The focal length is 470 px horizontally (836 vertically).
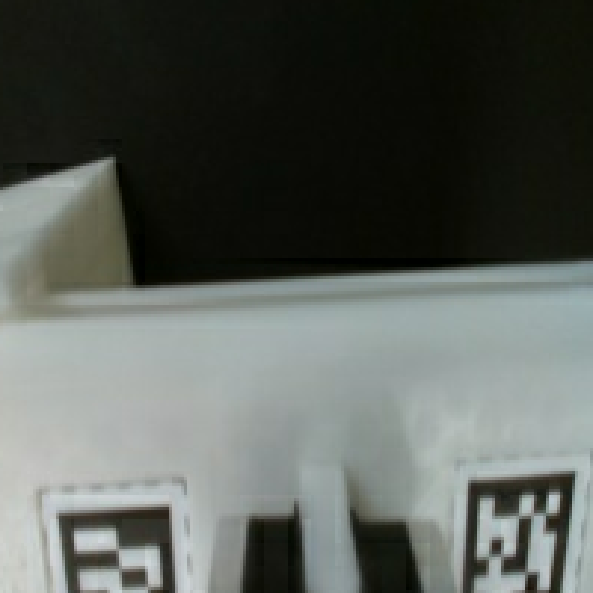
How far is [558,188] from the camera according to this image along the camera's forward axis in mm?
137

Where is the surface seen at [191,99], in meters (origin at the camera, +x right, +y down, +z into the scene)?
(-0.029, -0.030, 0.127)

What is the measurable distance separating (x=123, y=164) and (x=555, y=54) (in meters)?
0.120

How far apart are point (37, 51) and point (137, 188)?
0.103 ft

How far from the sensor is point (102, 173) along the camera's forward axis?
0.122 meters

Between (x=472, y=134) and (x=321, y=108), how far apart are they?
43 mm

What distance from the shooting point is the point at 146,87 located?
0.414ft

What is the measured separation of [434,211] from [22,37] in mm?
115

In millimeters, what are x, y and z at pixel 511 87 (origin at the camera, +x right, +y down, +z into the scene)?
(59, -33, 131)

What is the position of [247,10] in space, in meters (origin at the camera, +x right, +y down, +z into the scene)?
(-0.013, -0.042, 0.124)

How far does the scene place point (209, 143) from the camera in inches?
5.10

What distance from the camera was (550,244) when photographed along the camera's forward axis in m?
0.140

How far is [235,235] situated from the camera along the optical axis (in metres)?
0.135

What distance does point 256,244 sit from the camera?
13.5cm

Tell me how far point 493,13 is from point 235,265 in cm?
8.1

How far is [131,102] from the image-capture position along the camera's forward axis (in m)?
0.127

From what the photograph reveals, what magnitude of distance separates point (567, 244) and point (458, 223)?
33 mm

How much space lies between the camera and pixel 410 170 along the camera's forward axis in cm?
13.4
